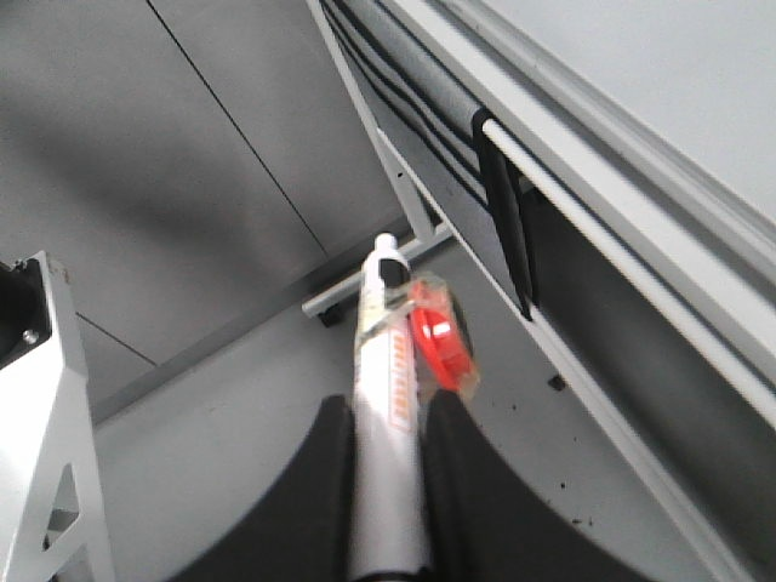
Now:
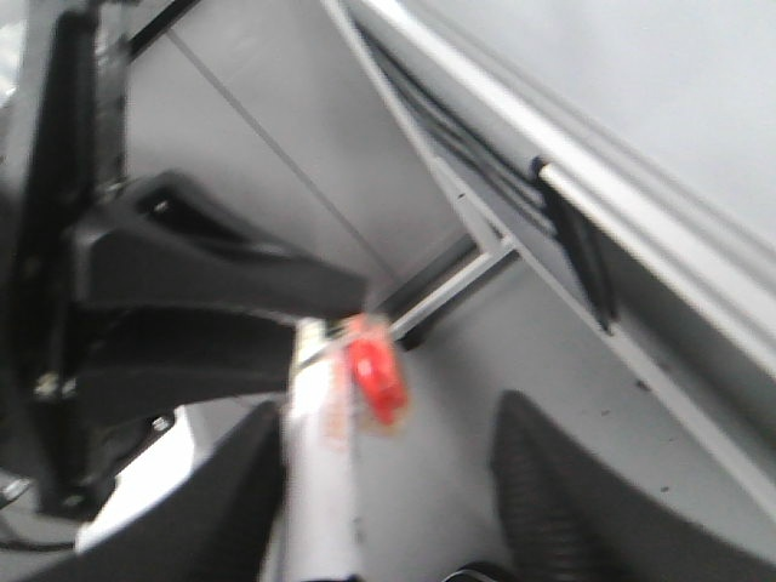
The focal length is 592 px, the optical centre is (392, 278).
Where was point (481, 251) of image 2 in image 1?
[415, 236]
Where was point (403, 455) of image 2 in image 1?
hidden
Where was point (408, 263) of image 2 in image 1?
[339, 237]
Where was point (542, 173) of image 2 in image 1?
[484, 130]
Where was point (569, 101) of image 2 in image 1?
[515, 26]
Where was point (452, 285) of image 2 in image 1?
hidden
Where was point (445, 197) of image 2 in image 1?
[385, 173]
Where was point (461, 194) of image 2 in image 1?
[400, 173]
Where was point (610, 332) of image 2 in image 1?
[530, 318]
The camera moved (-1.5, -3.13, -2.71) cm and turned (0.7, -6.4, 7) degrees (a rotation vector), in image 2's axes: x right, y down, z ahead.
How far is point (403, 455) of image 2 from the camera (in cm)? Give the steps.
In image 1: hidden, so can't triangulate
Depth: about 118.4 cm
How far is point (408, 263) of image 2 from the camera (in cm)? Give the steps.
In image 1: (339, 237)
Lens distortion: small
Without the rotation = (339, 237) rotated by (-0.7, 6.4, -7) degrees = (401, 247)
Shift in y = 247 - 263 = -16 px
Pixels from centre = 247 - 278 = -31 px
Depth = (focal length * move down - pixels from centre * move ahead) / shift = (592 * (-3.13) - (-31) * (-2.71)) / (-16) = (-1852.96 - 84.01) / (-16) = -1936.97 / (-16) = 121.1 cm
